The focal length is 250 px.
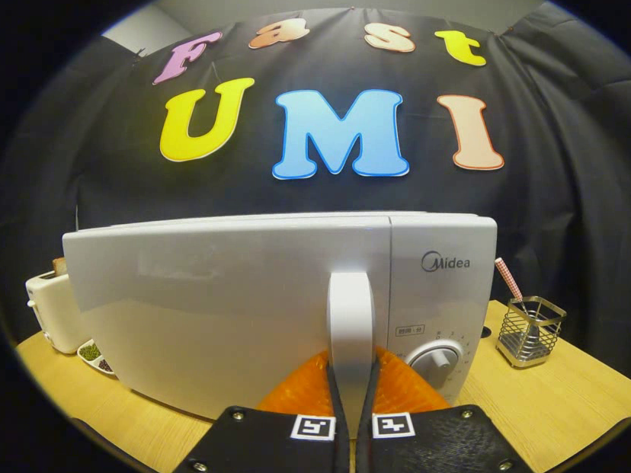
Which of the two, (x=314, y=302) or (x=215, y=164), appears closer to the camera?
(x=314, y=302)

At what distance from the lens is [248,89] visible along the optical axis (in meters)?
0.610

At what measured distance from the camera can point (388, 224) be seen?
0.407 feet

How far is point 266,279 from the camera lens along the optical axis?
13.2 centimetres

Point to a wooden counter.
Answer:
(568, 409)

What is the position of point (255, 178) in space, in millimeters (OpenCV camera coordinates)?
(-156, -170, 615)

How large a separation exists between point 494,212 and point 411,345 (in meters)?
0.610

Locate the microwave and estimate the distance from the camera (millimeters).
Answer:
[286, 302], 132 millimeters

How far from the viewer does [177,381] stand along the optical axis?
0.152m

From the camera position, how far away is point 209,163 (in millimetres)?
628

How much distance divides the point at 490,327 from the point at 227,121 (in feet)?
2.879

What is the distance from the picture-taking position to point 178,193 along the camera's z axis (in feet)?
2.105

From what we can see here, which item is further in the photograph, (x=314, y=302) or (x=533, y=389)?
(x=533, y=389)

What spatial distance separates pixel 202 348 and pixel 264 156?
570mm

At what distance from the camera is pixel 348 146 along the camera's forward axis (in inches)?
22.99

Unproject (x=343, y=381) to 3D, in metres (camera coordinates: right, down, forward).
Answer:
(0.011, 0.083, 0.106)

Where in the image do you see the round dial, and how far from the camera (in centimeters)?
(436, 361), 11.9 centimeters

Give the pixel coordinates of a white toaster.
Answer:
(53, 310)

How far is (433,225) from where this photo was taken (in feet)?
0.399

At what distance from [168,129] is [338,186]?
61.6 centimetres

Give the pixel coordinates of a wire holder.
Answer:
[530, 331]

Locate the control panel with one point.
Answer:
[442, 295]
